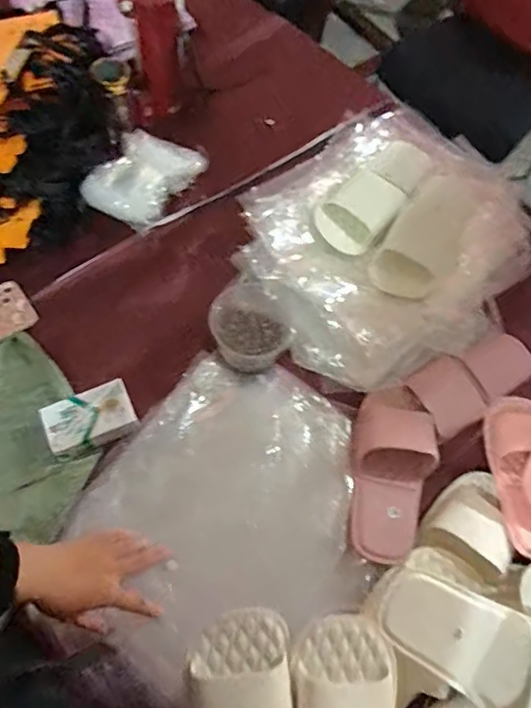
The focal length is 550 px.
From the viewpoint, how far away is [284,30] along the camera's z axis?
41.57 inches

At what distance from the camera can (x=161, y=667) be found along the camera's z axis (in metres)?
0.62

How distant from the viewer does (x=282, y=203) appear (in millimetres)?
844

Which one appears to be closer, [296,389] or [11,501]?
[11,501]

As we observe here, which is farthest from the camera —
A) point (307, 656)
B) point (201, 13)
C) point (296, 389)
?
point (201, 13)

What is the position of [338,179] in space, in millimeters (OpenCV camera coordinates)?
(122, -289, 919)

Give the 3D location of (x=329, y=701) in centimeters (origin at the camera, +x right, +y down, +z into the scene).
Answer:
(6.0, 32.4, 51.5)

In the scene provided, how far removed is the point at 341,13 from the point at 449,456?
58.59 inches

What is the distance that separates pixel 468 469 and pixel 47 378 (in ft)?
1.88

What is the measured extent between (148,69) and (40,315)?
439 millimetres

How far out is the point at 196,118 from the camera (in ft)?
3.25

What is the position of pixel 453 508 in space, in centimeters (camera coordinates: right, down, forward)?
(23.3, 19.1, 68.6)

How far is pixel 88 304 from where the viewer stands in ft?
2.61

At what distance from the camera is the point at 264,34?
1.05 metres

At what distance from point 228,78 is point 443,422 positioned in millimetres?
726

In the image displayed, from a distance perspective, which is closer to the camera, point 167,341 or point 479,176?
point 167,341

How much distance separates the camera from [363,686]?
52.0cm

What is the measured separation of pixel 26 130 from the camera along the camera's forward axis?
0.82 metres

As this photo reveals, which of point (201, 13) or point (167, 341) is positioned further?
point (201, 13)

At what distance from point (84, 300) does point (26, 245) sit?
0.369 ft

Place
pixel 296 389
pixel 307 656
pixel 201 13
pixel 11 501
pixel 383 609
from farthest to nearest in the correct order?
pixel 201 13
pixel 296 389
pixel 11 501
pixel 383 609
pixel 307 656

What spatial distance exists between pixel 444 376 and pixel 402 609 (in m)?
0.32

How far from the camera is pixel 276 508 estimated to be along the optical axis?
0.69m
